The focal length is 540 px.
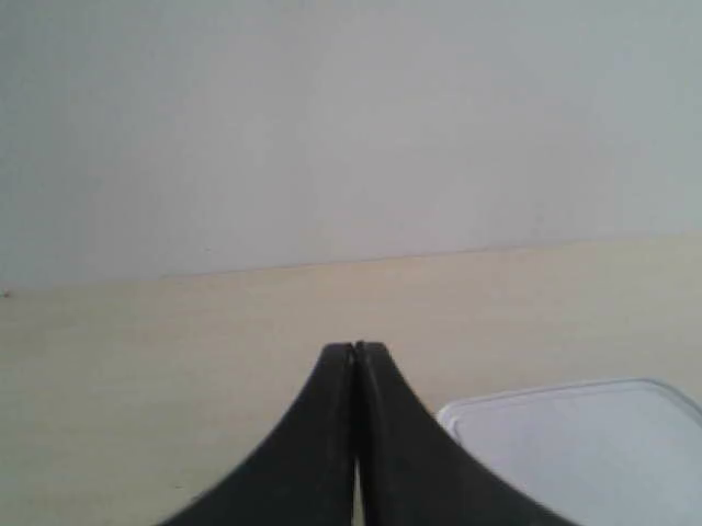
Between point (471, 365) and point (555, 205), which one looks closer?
point (471, 365)

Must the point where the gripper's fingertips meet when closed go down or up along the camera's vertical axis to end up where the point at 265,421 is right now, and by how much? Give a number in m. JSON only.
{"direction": "down", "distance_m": 0.113}

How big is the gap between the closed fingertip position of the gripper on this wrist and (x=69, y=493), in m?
0.34

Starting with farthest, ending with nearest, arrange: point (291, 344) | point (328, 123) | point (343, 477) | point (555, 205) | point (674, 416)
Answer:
1. point (555, 205)
2. point (328, 123)
3. point (291, 344)
4. point (674, 416)
5. point (343, 477)

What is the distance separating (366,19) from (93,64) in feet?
0.94

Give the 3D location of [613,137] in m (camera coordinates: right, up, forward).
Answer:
(0.349, 0.133, 0.718)

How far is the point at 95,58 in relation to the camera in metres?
0.55

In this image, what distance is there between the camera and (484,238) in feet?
2.44

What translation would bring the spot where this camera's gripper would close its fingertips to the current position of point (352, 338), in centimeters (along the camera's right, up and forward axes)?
(0.2, -6.8, 42.2)

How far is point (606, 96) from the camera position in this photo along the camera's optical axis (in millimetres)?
690

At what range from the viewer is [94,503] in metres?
0.36

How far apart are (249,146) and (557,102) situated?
1.262 ft

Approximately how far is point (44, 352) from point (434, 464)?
1.802ft

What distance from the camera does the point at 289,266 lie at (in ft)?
2.29

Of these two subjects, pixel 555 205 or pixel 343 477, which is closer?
pixel 343 477

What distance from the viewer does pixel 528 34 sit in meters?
0.63

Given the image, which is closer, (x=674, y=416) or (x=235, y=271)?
(x=674, y=416)

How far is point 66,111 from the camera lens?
564 mm

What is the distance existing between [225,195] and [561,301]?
0.40 m

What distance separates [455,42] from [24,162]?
0.49m

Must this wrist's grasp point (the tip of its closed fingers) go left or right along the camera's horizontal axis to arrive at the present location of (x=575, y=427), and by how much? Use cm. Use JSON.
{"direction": "right", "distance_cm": 17.3}

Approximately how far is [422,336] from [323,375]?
1.501ft

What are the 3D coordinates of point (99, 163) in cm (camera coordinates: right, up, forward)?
(-27.3, 8.2, 59.4)

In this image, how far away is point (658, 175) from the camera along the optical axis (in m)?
0.76

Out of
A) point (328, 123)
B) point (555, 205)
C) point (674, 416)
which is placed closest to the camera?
point (674, 416)

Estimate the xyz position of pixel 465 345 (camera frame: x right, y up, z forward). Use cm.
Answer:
(11.4, -10.5, 52.8)

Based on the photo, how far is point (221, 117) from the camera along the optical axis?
1.963ft
